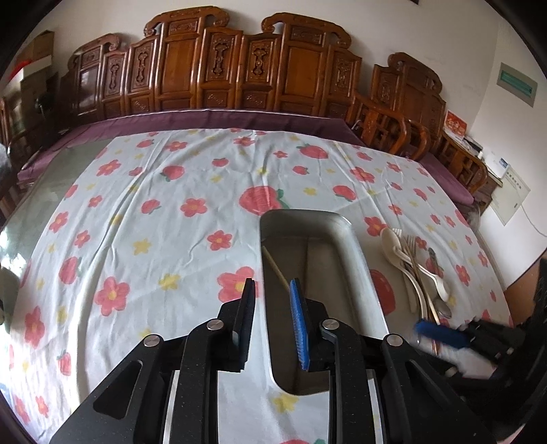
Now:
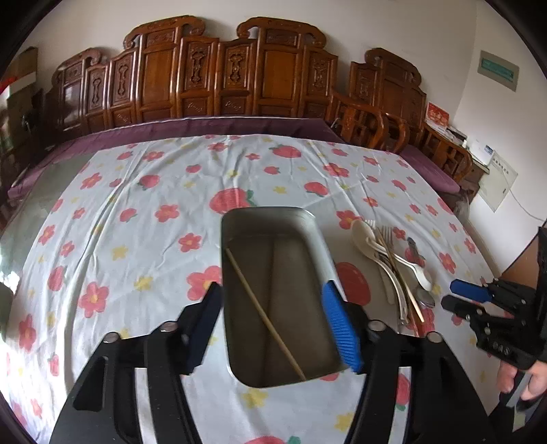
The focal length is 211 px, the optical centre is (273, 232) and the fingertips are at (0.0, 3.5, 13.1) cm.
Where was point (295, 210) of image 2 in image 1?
[332, 215]
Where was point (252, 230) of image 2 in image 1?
[286, 232]
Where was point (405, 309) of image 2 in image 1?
[426, 318]
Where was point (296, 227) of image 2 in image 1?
[329, 232]
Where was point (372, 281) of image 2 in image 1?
[397, 289]
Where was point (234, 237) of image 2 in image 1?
[267, 238]
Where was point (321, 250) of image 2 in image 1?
[357, 257]
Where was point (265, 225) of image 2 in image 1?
[299, 228]
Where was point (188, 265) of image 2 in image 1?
[219, 265]
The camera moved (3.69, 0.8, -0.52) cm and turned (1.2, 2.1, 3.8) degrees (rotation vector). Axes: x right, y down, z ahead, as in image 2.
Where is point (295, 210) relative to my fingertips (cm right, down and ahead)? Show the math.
In image 1: (332, 215)
Lens distortion: small
Corrected for the turn = (332, 215) rotated by (-1.2, -2.1, -3.8) degrees = (323, 216)
Shift in x = 323 - 295 = 28 px
Pixels from centre = 323 - 273 = 50 px
Depth = (focal length * move right - pixels from centre * move ahead) / shift = (211 * 3.69 - 50 * (-0.52)) / 28 = (778.59 - (-26)) / 28 = 804.59 / 28 = 28.7 cm
Right of the camera = (x - centre x) * depth / focal length = (295 - 273) * 28.7 / 211 = 3.0 cm
Down from the camera = (y - centre y) * depth / focal length = (210 - 232) * 28.7 / 211 = -3.0 cm
Offset = (right, down, depth) - fingertips = (3.0, -3.0, 28.7) - (0.0, 3.5, 13.1) = (3.0, -6.5, 15.6) cm
Between the fingers? no
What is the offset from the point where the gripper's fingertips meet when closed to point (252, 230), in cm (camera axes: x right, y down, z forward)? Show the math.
In image 1: (286, 232)
Lens distortion: small
Corrected for the turn = (286, 232) rotated by (-1.2, -2.1, -3.8) degrees = (278, 236)
Shift in x = 278 - 252 = 26 px
Pixels from centre = 278 - 273 = 5 px
Depth = (focal length * move right - pixels from centre * move ahead) / shift = (211 * 3.69 - 5 * (-0.52)) / 26 = (778.59 - (-2.6)) / 26 = 781.19 / 26 = 30.0 cm
Right of the camera = (x - centre x) * depth / focal length = (252 - 273) * 30.0 / 211 = -3.0 cm
Down from the camera = (y - centre y) * depth / focal length = (230 - 232) * 30.0 / 211 = -0.3 cm
Offset = (right, down, depth) - fingertips = (-3.0, -0.3, 30.0) - (0.0, 3.5, 13.1) = (-3.0, -3.8, 16.9) cm
Between the fingers? no
